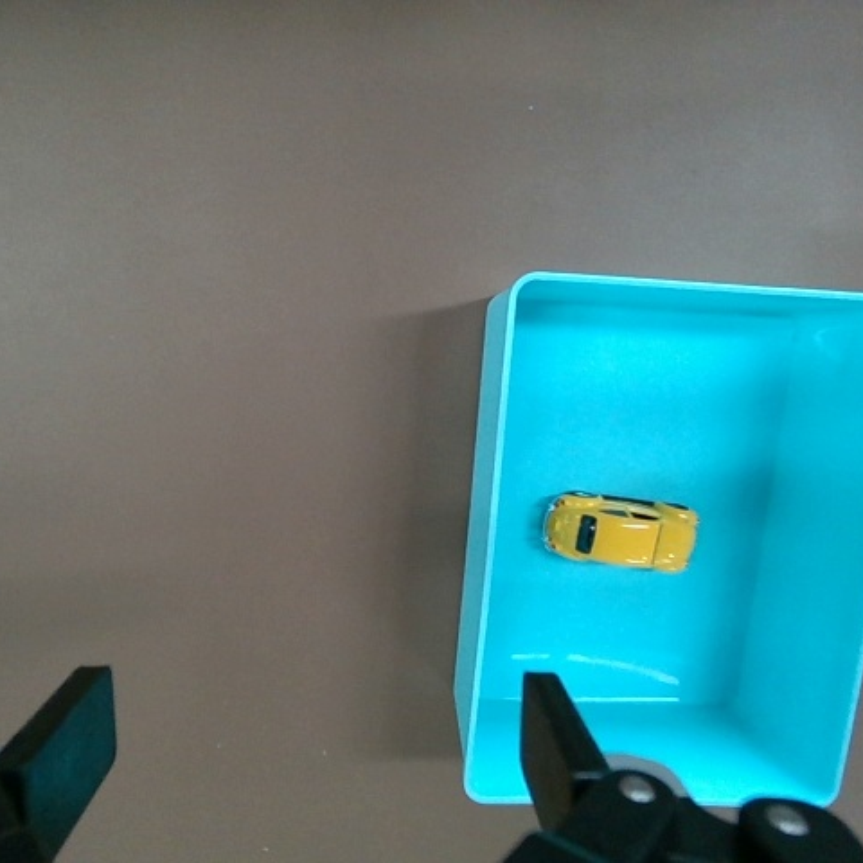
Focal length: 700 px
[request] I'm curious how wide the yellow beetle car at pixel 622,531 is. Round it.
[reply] 4 centimeters
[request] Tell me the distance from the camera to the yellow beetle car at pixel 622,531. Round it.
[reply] 46 centimeters
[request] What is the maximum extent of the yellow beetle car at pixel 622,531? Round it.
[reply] 10 centimeters
